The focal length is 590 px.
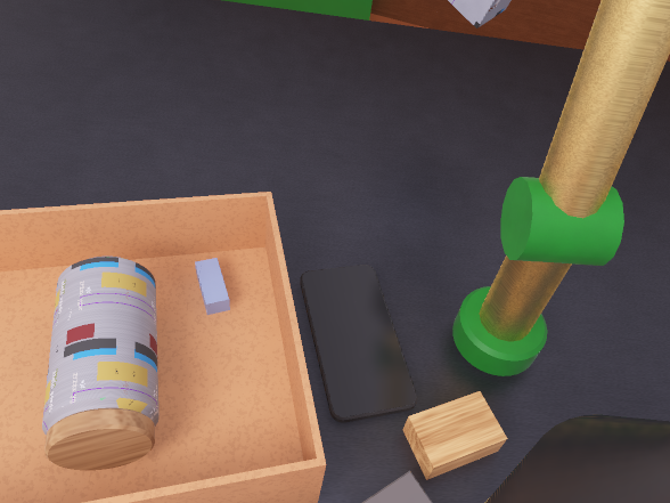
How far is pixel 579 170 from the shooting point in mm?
383

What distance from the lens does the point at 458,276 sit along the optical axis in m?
0.60

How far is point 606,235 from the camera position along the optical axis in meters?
0.41

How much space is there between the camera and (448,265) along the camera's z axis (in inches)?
24.14

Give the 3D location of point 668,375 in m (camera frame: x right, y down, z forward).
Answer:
(0.319, 0.119, 0.548)

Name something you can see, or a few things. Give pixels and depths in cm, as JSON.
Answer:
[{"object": "jar", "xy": [101, 366], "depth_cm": 41.7}]

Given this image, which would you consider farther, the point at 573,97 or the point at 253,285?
the point at 253,285

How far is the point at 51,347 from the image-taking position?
445 millimetres

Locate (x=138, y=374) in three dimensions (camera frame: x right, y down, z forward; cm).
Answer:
(-14.0, 8.8, 42.8)

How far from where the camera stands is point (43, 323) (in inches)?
20.53

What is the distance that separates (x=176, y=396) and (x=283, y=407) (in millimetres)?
87

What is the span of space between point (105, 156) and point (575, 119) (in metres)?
0.51

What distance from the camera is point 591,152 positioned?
0.37 metres

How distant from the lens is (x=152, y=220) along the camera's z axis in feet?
1.78

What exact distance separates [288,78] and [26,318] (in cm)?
45.5

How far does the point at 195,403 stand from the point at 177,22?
0.61 meters
